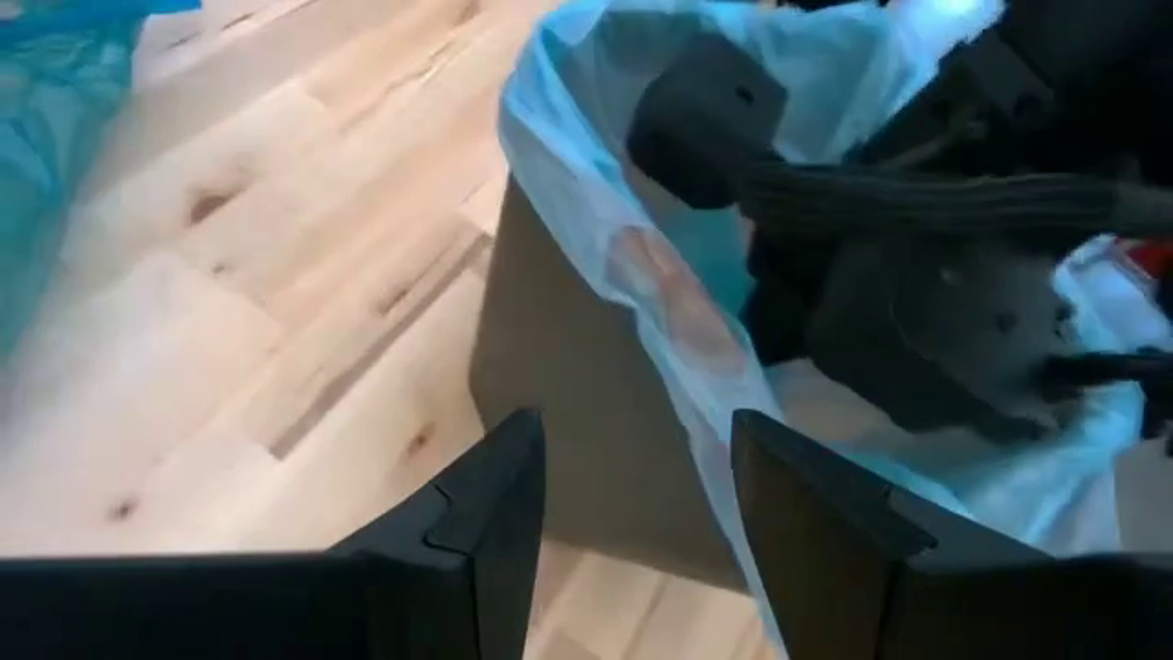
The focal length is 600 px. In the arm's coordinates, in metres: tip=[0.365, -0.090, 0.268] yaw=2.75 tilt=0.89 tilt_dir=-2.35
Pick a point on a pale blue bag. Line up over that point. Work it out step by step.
Pale blue bag: pixel (825, 46)
Where the gripper would land: (406, 561)
Offset right in the picture ~ 0.094 m
Offset up in the picture ~ 0.172 m
Picture right, in the arm's axes = (cos(yaw), sin(yaw)) = (cos(2.75), sin(2.75)) = (-0.924, 0.382)
Picture up, in the arm's axes = (-sin(yaw), cos(yaw)) = (-0.382, -0.924)
Move = offset right * picture right + offset up * picture up = 0.094 * (-0.924, 0.382) + 0.172 * (-0.382, -0.924) = (-0.153, -0.123) m
Target = tip + move = (0.365, -0.090) + (-0.153, -0.123) = (0.212, -0.213) m
Distance to move = sqrt((-0.153)**2 + (-0.123)**2) = 0.196 m
Lined up before the move (within 0.02 m)? 0.196 >= 0.02, so no
